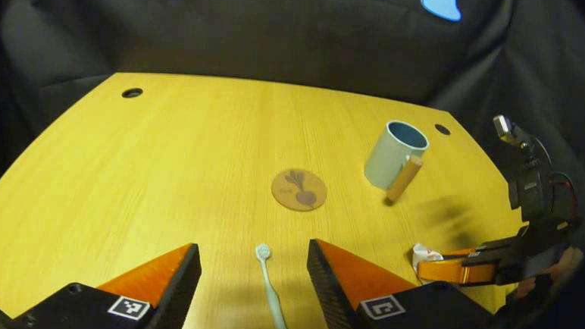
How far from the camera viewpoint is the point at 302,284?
0.802 ft

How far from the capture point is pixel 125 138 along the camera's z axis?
35.4cm

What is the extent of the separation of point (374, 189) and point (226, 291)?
0.923 ft

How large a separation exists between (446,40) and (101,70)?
3.352 ft

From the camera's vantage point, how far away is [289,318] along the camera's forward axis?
20.9cm

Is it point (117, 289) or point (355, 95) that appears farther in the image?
point (355, 95)

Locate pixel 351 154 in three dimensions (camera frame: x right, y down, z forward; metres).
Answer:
(0.112, -0.020, 0.445)

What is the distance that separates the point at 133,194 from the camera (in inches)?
11.06

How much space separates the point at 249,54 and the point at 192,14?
7.27 inches

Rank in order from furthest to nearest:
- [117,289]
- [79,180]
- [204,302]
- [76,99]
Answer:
[76,99]
[79,180]
[204,302]
[117,289]

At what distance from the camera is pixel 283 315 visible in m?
0.210

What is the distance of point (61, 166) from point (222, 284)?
338 mm

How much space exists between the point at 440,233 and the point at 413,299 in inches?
12.88

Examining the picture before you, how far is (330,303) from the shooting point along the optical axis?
96 millimetres

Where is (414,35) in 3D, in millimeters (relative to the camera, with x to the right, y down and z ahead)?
(357, -387, 519)

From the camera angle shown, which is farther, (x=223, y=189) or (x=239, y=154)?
(x=239, y=154)

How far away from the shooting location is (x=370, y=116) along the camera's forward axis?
22.42 inches

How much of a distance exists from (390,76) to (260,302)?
2.210 feet

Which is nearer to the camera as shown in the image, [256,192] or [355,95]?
[256,192]

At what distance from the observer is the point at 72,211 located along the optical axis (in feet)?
0.735

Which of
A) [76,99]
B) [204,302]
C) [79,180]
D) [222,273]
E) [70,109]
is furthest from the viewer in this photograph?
[76,99]

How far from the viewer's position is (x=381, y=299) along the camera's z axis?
7.6 cm

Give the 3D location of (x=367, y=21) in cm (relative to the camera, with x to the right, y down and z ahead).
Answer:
(20.5, -39.3, 48.8)
